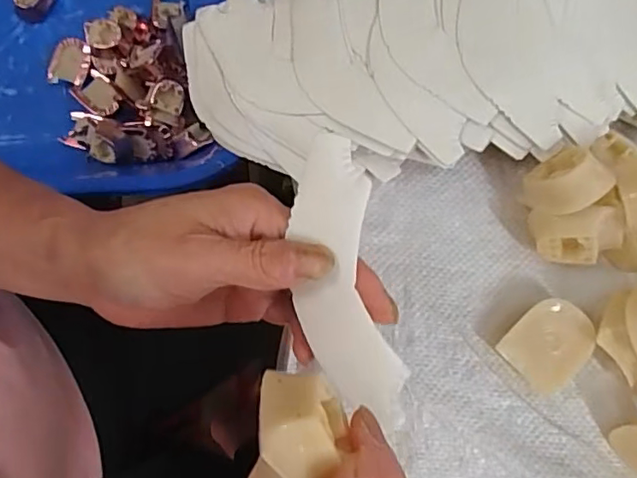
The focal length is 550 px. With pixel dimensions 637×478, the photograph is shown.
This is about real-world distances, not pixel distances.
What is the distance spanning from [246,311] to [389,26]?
0.592 feet

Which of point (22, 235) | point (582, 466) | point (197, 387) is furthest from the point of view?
point (197, 387)

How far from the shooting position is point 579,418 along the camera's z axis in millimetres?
314

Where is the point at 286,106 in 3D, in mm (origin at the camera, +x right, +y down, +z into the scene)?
(-19, -77, 320)

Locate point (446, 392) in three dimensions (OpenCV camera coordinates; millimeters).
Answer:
(70, 85, 308)

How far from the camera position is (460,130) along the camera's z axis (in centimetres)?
30.8

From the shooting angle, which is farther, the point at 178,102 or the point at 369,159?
the point at 178,102

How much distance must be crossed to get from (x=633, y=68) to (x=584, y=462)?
221 millimetres

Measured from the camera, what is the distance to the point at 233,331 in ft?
1.28

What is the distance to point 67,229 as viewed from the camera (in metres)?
0.23

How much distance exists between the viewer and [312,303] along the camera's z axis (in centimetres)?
22.5

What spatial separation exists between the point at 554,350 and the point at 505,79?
0.15 m

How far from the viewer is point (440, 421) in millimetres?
304

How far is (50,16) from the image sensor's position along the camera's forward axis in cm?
60.9

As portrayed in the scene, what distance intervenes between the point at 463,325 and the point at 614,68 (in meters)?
0.17

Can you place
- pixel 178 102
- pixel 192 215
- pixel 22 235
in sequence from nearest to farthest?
pixel 192 215 → pixel 22 235 → pixel 178 102

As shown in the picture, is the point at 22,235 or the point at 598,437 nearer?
the point at 22,235

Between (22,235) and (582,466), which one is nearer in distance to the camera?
(22,235)

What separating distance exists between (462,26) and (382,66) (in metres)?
0.05

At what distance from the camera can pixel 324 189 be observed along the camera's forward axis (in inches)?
8.52

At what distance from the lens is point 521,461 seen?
0.30 meters

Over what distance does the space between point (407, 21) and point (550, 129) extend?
0.10 meters

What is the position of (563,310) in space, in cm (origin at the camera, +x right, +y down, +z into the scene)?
(13.2, 3.9, 30.6)
